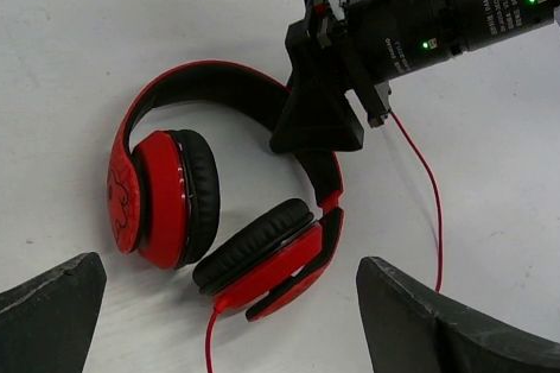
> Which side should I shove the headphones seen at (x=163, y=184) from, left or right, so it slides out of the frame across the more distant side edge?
left
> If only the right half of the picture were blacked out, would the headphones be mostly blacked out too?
no
